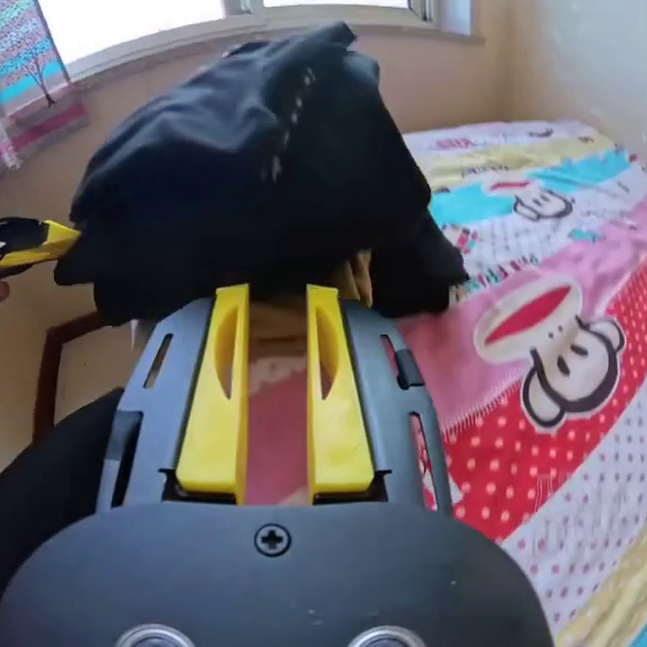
[request] distance from camera to the point at x=480, y=325?
(a) 13.2 cm
(b) 24.5 cm
[reply] (b) 24.5 cm
[request] Give the depth of the point at x=425, y=257 relative to the camera.
(a) 13.2 cm
(b) 39.4 cm
(c) 22.8 cm
(d) 67.9 cm
[reply] (c) 22.8 cm
[request] From where the camera stands, is the point at x=431, y=275 or the point at x=111, y=112 closer?
(a) the point at x=431, y=275
(b) the point at x=111, y=112
[reply] (a) the point at x=431, y=275
[request] Give me the depth of the point at x=362, y=429.
(a) 4.0 cm
(b) 7.3 cm
[reply] (b) 7.3 cm
[request] Judging by depth only, is the point at x=507, y=75 nearer to the viewer than the point at x=434, y=267?
(a) No
(b) Yes
[reply] (a) No
[request] How far would I have to move to get from the point at x=434, y=267 to the point at x=507, y=75 in a straight line?
(a) 45.7 cm
(b) 67.8 cm
(c) 149.4 cm
(d) 100.7 cm
[reply] (c) 149.4 cm
[request] distance from the point at x=425, y=257 to the point at x=480, y=325?
(a) 12.7 cm
(b) 7.5 cm
[reply] (b) 7.5 cm
